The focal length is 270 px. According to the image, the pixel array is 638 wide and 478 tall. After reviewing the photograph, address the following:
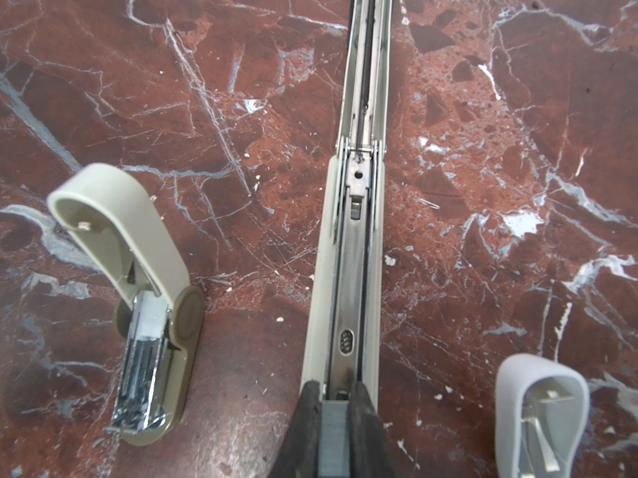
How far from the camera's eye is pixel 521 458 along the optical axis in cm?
10.1

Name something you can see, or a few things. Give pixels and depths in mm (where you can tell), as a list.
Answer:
- long-reach stapler (351,257)
- white stapler (540,414): 101 mm

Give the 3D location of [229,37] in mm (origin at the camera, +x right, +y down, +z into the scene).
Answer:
(-60, -129, 188)

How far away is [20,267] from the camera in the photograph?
153 mm

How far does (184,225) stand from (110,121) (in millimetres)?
84

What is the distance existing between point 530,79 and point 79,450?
316 mm

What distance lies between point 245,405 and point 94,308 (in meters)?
0.09

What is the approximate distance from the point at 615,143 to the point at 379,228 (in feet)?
0.54

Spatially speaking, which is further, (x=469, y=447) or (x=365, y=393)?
(x=469, y=447)

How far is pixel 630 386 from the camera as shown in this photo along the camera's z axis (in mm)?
124

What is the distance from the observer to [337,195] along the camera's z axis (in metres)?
0.12

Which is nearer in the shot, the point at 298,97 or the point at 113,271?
the point at 113,271

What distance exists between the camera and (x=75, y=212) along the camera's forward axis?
0.283ft

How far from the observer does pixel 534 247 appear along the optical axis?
0.469 feet

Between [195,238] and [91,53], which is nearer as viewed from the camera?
[195,238]

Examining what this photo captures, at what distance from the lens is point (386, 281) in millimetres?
142

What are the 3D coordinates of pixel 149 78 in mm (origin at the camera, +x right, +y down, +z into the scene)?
(-110, -98, 181)

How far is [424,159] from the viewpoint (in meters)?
0.16
